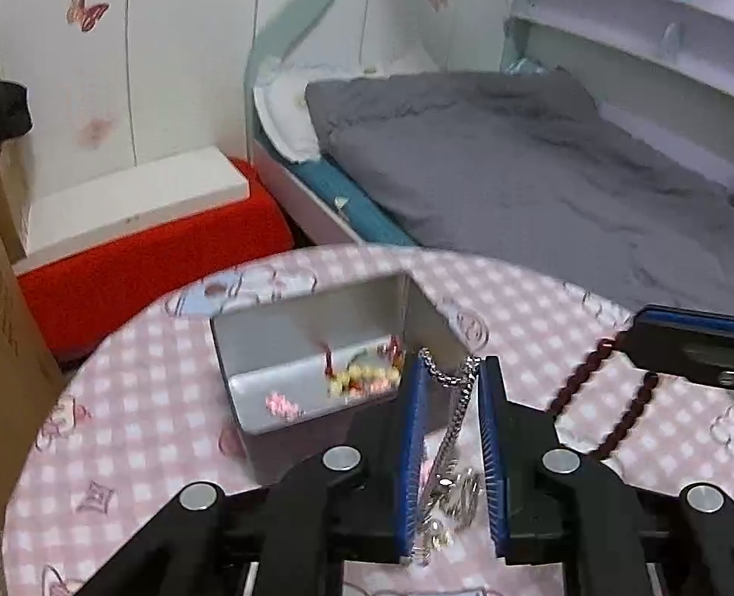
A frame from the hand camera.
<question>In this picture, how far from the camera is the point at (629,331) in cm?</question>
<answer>Approx. 14.1 cm</answer>
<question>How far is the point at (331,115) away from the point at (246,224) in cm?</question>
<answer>Approx. 36.4 cm</answer>
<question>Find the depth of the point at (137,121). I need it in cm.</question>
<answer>Approx. 119.6 cm</answer>
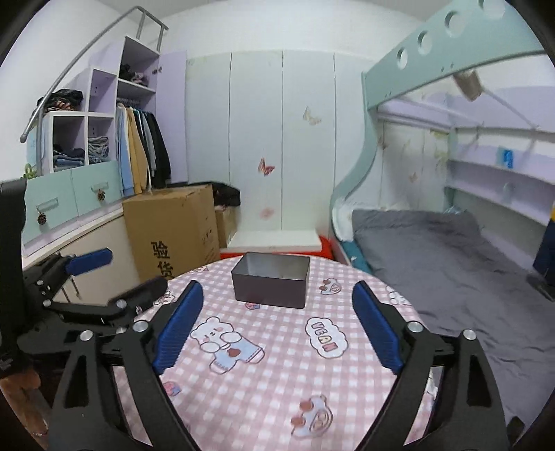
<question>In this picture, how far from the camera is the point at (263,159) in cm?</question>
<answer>Approx. 152.1 cm</answer>
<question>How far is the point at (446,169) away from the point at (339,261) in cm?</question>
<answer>Approx. 135.3 cm</answer>
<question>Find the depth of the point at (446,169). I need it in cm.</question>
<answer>Approx. 143.4 cm</answer>
